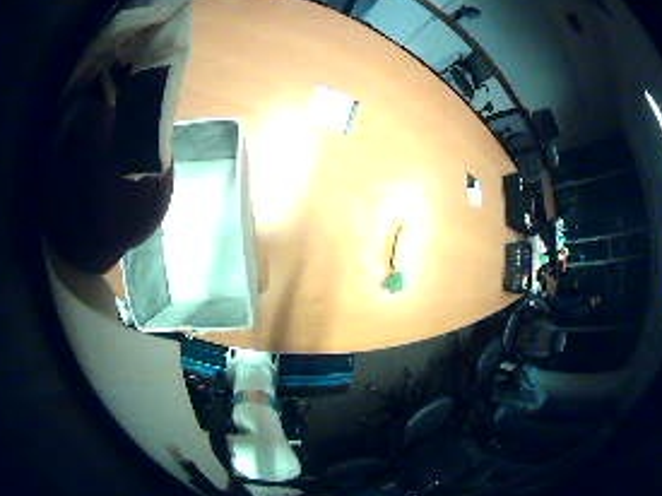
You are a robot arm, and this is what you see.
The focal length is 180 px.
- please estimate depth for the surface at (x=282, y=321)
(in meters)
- 0.440 meters
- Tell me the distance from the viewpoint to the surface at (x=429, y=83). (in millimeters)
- 618 millimeters
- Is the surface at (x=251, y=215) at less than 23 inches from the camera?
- yep
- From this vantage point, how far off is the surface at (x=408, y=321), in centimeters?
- 56.4 centimeters
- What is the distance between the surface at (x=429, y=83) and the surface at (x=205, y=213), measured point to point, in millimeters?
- 1194 millimeters
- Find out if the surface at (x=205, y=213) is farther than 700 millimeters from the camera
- nope
